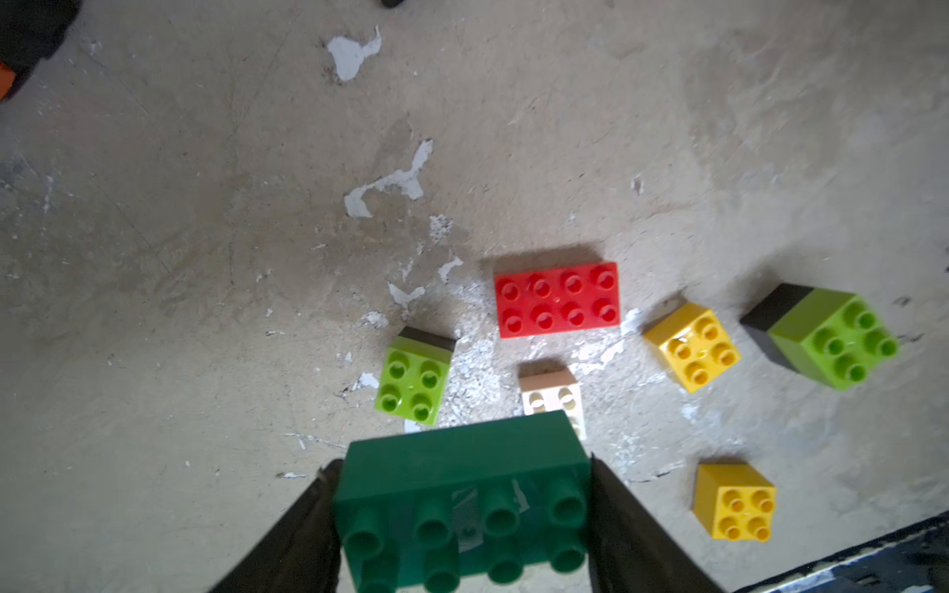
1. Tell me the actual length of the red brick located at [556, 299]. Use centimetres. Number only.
6
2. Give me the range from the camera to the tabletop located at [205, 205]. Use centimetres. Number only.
19
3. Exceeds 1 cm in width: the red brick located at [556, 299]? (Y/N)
Y
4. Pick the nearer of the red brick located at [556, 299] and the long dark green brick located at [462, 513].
long dark green brick
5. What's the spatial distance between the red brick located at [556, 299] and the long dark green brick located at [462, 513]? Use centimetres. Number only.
12
